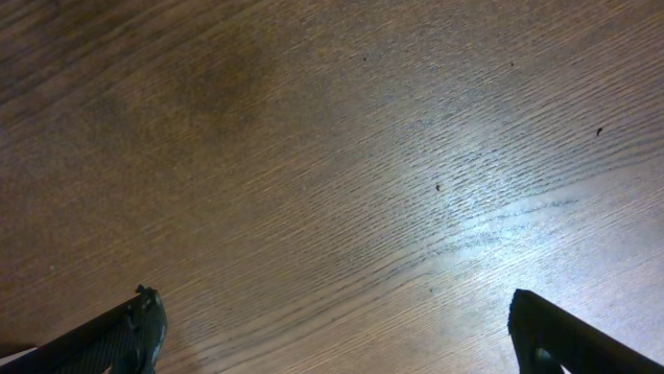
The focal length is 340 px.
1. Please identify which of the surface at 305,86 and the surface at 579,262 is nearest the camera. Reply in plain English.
The surface at 305,86 is in front.
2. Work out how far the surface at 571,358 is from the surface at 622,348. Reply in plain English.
Best guess: 1.0 centimetres.
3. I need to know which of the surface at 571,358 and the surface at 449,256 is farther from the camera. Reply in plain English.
The surface at 449,256 is further away.
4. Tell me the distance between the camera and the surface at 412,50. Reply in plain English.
Looks like 15.5 centimetres.
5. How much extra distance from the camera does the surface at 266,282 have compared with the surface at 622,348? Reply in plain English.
Looks like 12.6 centimetres.
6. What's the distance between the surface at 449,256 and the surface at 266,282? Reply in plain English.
Estimated: 10.8 centimetres.
